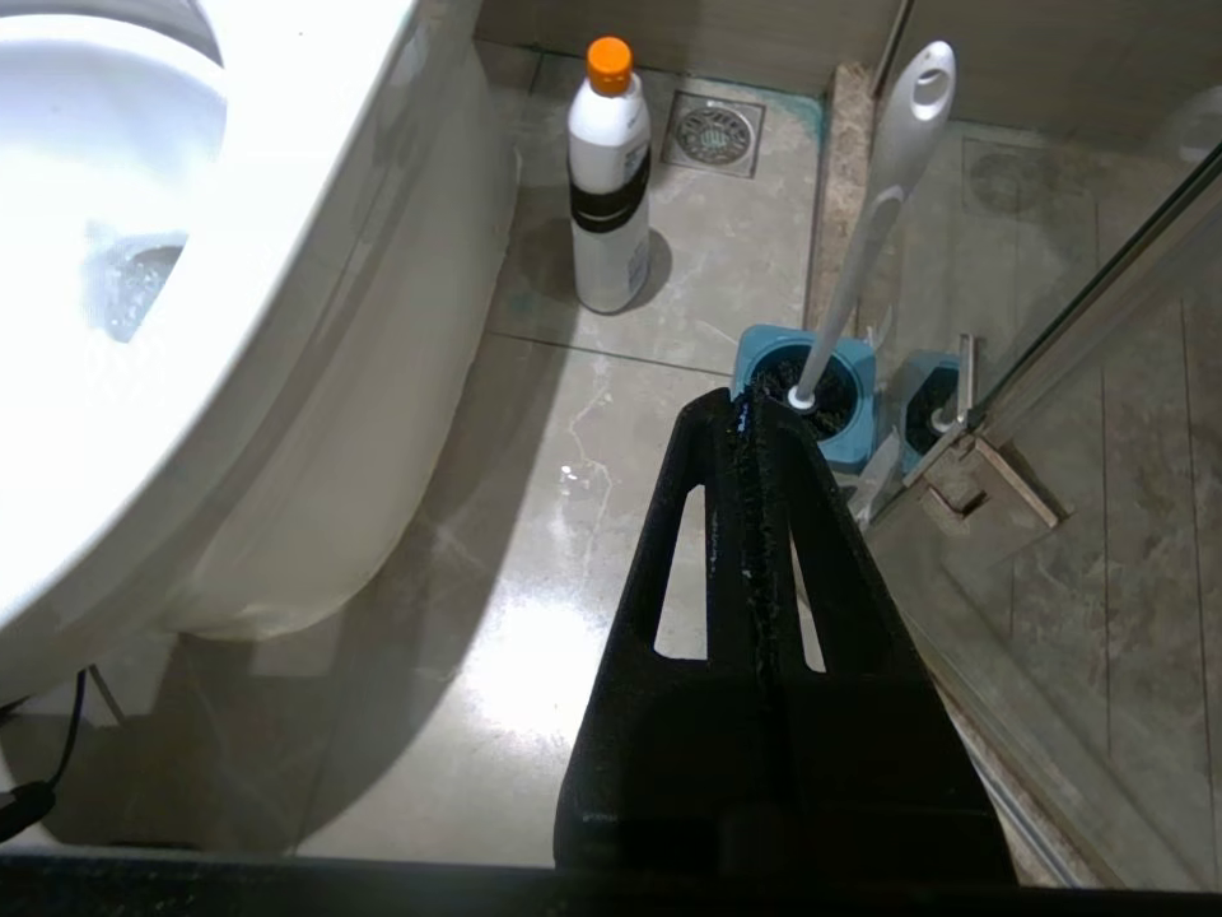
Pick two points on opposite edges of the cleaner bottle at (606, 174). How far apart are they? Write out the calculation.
Real size ≈ 6.2 cm
Endpoints: (569, 174), (648, 174)
Size in pixels = 648 - 569 = 79 px
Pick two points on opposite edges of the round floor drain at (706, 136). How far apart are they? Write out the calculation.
Real size ≈ 7.8 cm
Endpoints: (676, 136), (750, 136)
Size in pixels = 750 - 676 = 74 px
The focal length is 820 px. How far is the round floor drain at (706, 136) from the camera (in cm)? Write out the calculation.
Depth = focal length * real size / size in pixels = 820 * 7.8 / 74 = 86.4 cm
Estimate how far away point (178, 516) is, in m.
0.327
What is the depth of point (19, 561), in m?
0.278
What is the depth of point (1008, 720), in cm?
58.5
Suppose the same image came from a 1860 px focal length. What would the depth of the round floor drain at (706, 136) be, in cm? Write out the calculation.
Depth = focal length * real size / size in pixels = 1860 * 7.8 / 74 = 196.1 cm
